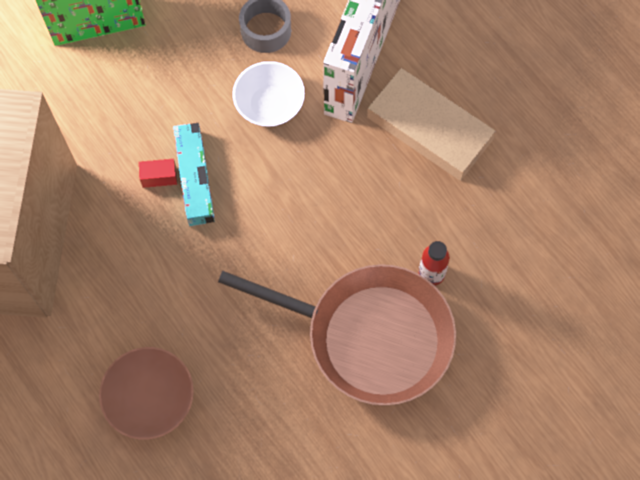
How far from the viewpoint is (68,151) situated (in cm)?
208.6

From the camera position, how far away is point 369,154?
2157 millimetres

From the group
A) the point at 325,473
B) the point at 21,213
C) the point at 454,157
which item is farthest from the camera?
the point at 454,157

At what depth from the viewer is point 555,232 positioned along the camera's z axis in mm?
2104

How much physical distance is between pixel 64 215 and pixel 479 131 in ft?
2.42

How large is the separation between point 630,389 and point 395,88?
25.93 inches

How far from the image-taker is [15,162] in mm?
1851

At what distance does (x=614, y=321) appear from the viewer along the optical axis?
6.718ft

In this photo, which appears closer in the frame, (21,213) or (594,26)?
(21,213)

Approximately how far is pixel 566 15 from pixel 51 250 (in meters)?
1.03

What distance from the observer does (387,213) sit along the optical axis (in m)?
2.12

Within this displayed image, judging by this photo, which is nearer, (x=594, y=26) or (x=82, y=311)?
(x=82, y=311)

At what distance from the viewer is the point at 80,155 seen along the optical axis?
2.16 meters

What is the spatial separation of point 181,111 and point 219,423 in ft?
1.89

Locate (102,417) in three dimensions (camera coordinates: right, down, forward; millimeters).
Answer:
(-358, 292, 1997)

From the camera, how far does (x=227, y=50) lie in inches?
87.87

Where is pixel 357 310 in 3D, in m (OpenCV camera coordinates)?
(0.063, 0.119, 2.053)

